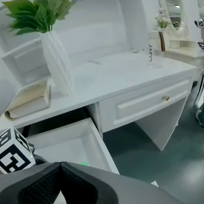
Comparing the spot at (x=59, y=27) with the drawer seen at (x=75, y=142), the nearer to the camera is the drawer seen at (x=75, y=142).
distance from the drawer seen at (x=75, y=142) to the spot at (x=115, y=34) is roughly 0.91 m
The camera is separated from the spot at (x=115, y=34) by 0.84 m.
